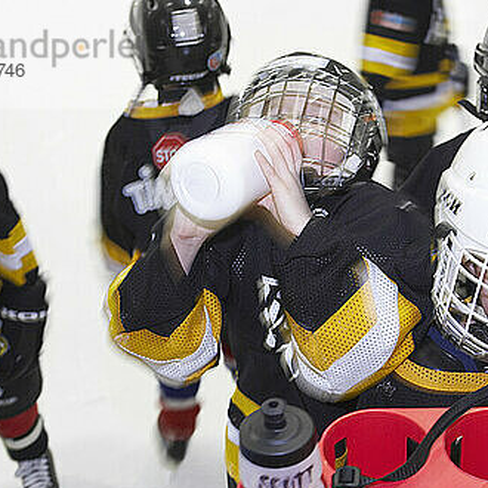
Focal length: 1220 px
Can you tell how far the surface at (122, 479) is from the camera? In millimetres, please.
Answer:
around 2666 mm
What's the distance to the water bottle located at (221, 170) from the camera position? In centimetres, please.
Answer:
around 137.2 cm
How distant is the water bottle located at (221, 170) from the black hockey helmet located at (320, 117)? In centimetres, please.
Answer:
around 39.7 cm
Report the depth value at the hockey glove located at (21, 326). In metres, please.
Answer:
around 2.322 m
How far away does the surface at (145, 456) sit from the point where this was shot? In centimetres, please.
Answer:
around 273.0 cm
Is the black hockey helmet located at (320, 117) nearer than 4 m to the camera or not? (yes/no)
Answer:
yes
